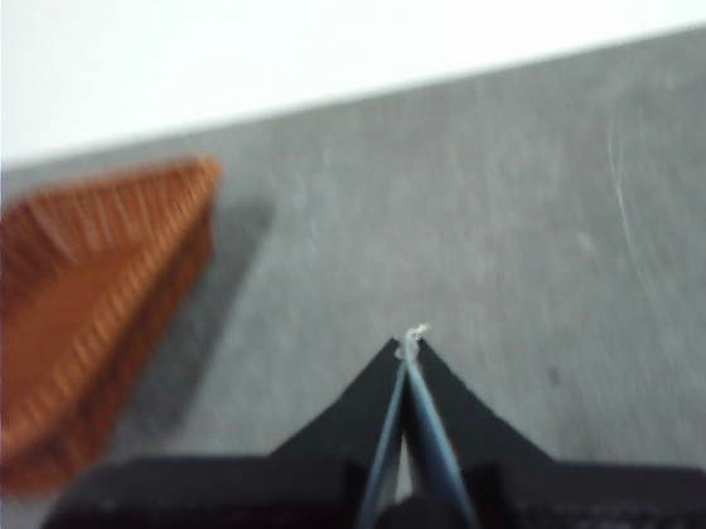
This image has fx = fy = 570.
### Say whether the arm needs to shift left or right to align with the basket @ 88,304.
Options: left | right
left

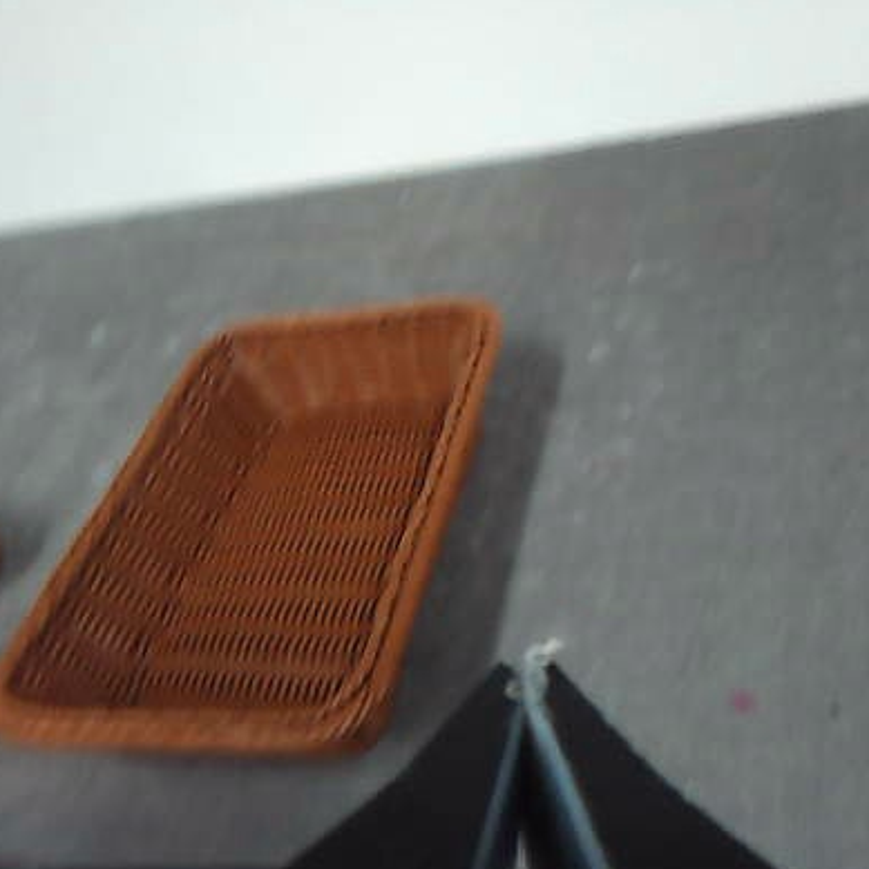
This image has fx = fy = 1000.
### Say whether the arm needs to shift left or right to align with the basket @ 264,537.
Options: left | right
left

